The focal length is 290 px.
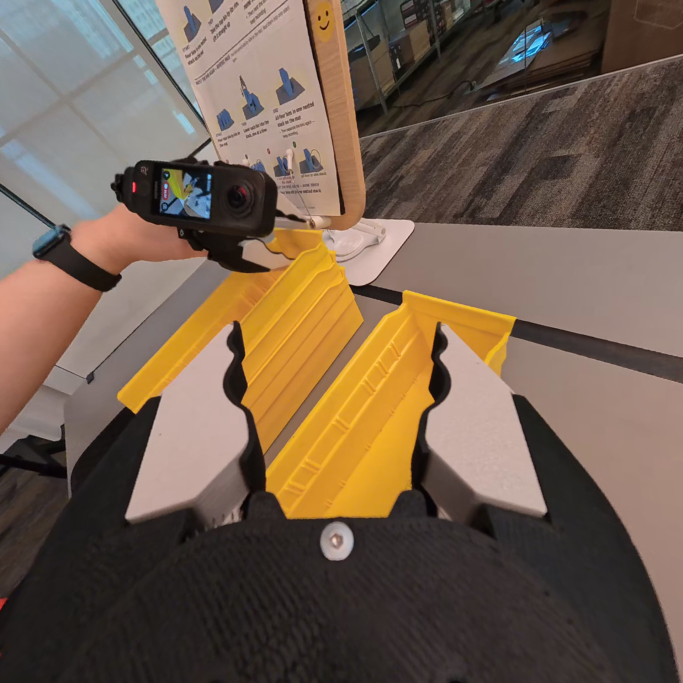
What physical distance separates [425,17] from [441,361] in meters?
4.796

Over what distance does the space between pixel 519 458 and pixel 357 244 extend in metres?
0.520

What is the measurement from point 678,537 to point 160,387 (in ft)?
1.557

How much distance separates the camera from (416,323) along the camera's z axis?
0.309 m

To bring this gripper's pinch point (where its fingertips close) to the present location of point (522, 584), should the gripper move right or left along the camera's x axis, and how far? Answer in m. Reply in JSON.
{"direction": "right", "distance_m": 0.030}

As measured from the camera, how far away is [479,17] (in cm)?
372.3

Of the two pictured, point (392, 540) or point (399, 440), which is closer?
point (392, 540)

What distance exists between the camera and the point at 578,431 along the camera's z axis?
0.245 m

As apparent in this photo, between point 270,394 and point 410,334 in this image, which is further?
point 270,394

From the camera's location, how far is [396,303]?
428 millimetres

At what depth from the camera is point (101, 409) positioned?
0.647 meters

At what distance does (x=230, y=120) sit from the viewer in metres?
0.424

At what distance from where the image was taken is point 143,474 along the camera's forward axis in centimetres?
6.5

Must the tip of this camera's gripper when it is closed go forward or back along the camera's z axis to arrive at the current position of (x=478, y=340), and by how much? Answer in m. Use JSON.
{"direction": "forward", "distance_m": 0.107}

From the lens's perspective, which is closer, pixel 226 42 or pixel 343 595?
pixel 343 595

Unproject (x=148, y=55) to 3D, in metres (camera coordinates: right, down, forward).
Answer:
(-1.551, -2.293, 2.299)

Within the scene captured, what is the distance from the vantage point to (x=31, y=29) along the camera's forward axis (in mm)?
1904

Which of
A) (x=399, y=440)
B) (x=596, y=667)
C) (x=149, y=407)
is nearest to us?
(x=596, y=667)

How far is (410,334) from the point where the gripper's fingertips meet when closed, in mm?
174

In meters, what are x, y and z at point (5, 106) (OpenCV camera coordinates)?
(-2.255, -1.577, 1.923)

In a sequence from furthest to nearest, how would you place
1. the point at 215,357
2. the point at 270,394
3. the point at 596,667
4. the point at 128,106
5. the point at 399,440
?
the point at 128,106, the point at 270,394, the point at 399,440, the point at 215,357, the point at 596,667

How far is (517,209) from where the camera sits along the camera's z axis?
4.706 feet

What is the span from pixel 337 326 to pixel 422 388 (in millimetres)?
139

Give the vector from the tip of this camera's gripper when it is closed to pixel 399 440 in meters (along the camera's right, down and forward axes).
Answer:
(0.064, 0.120, 0.155)

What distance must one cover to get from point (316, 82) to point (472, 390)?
34.4 cm

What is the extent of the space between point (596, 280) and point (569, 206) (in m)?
1.349

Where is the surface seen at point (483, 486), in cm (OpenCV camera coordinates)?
(3.1, 3.2, 6.2)
